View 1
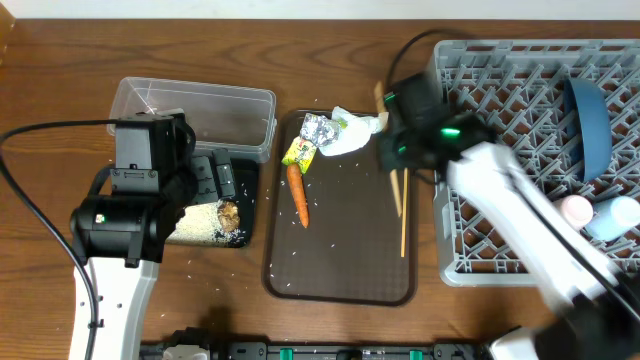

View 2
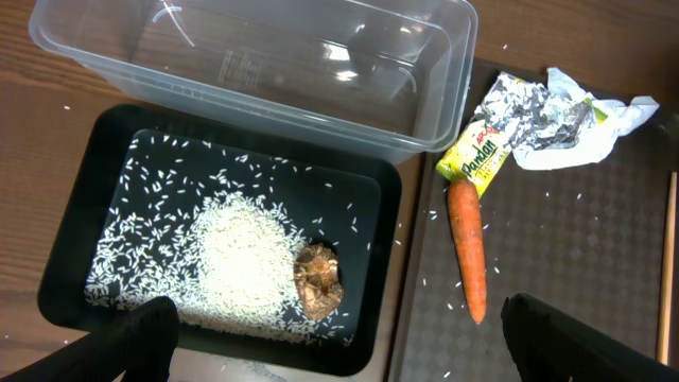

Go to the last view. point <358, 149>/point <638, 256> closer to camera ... point <358, 149>
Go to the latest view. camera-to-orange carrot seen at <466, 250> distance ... 32.0 cm
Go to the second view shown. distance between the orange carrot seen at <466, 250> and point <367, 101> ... 17.7 cm
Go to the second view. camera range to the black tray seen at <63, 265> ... 28.1 cm
